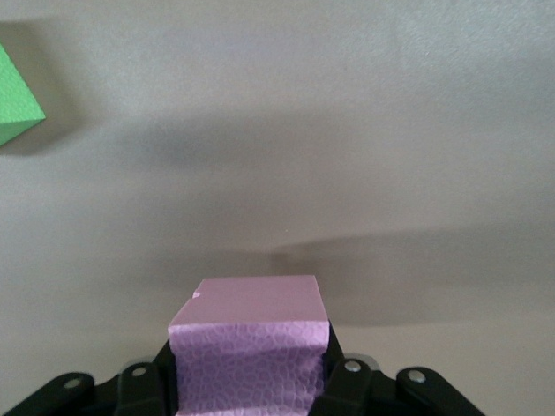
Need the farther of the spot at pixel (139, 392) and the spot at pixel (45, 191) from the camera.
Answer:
the spot at pixel (45, 191)
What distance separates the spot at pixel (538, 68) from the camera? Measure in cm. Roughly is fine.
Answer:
17 cm
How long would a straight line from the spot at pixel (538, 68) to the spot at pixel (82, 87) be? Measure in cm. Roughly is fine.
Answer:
25 cm
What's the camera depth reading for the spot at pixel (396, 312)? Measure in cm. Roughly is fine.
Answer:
23 cm
